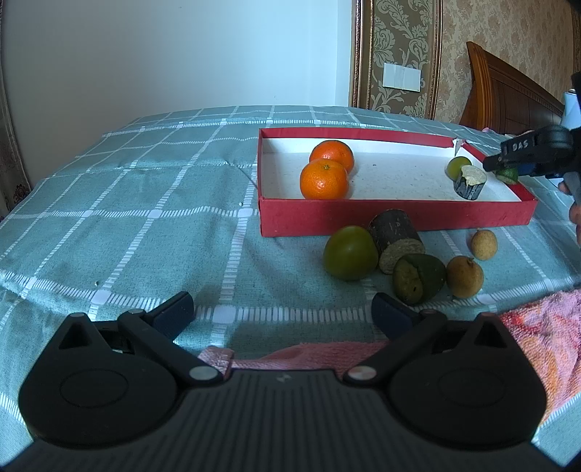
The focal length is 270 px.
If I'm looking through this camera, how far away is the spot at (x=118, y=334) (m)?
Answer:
Approximately 0.081 m.
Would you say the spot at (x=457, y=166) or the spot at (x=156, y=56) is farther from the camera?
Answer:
The spot at (x=156, y=56) is further away.
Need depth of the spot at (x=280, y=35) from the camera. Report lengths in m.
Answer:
The spot at (x=280, y=35) sits about 0.699 m away.
